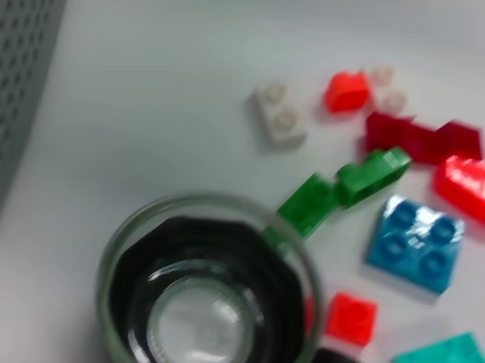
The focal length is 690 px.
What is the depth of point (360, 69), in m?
0.330
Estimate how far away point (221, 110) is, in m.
0.317
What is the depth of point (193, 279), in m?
0.272
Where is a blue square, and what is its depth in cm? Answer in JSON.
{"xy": [417, 242], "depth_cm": 27.6}
